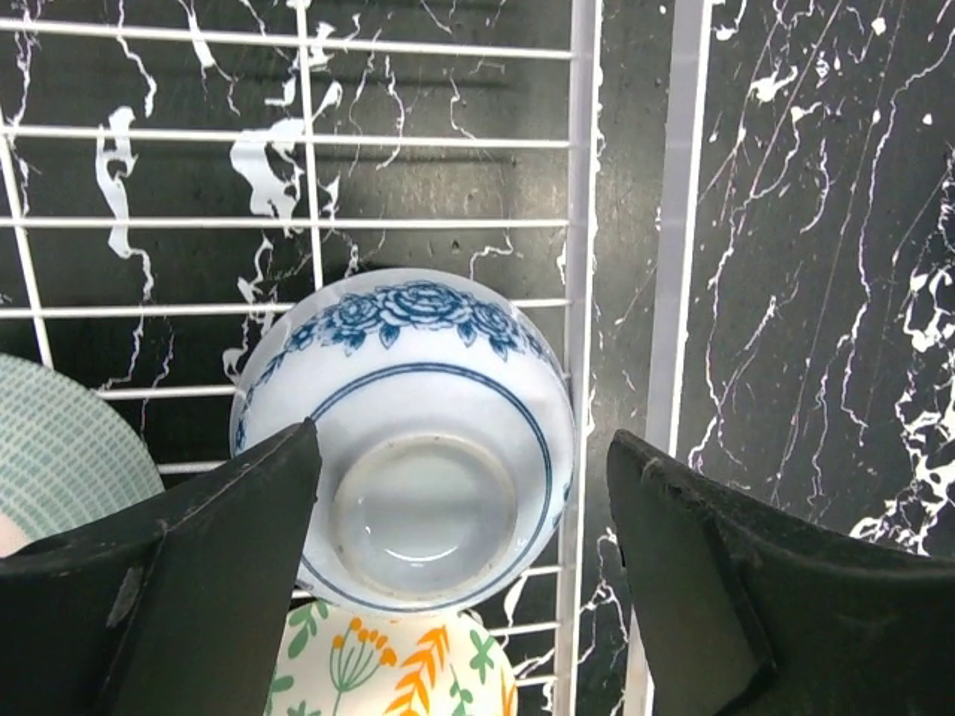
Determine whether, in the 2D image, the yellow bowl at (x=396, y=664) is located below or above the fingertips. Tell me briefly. In the 2D image, the yellow bowl at (x=396, y=664) is below the fingertips.
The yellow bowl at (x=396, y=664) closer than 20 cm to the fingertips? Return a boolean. true
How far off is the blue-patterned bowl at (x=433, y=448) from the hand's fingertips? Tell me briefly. My estimate: 0.8 cm.
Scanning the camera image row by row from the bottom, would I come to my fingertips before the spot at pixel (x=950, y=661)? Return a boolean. False.
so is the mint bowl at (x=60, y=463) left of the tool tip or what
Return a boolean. true
